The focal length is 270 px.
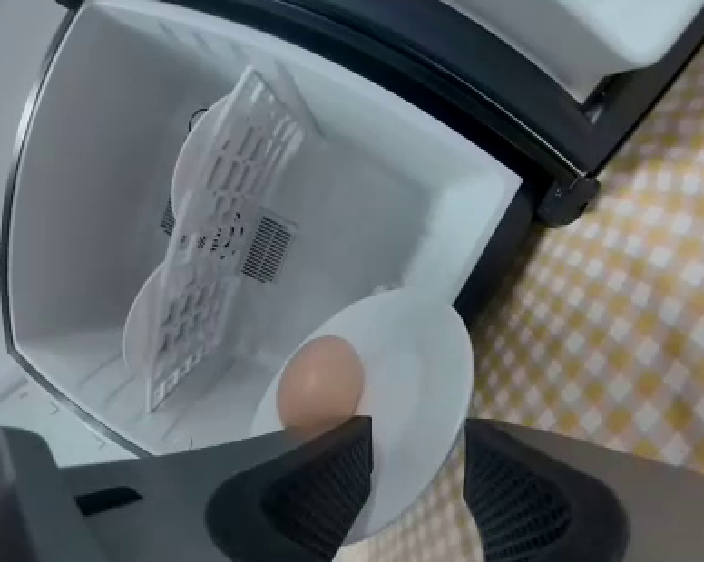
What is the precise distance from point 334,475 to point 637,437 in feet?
0.410

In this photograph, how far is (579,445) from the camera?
4.9 cm

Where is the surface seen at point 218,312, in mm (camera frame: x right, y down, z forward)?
(-187, 43, 378)

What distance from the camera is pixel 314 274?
0.386 meters

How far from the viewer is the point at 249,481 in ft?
0.165

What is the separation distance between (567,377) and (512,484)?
0.338 feet

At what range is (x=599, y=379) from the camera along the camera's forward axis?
0.321 ft

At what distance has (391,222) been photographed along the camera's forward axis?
13.98 inches

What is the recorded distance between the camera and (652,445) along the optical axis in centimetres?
5.8

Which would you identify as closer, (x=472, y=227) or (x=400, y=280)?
(x=472, y=227)

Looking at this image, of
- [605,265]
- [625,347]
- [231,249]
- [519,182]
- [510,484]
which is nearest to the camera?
[510,484]

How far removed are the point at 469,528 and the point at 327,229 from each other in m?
0.352

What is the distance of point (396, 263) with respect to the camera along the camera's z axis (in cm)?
37.0

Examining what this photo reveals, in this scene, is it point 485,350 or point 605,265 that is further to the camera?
point 485,350

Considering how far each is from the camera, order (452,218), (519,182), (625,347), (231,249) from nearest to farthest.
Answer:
1. (625,347)
2. (519,182)
3. (452,218)
4. (231,249)

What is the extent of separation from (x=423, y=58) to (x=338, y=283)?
301mm

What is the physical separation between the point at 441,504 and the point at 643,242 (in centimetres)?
24.7

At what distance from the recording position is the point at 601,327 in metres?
0.108

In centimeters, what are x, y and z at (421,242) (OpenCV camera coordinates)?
(8.3, -4.8, 32.0)

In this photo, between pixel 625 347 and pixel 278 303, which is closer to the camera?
pixel 625 347

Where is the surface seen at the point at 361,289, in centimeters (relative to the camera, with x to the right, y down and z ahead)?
(1.3, 1.1, 38.5)

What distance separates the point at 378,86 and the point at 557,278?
0.579ft

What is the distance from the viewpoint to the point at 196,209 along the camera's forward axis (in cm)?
21.7
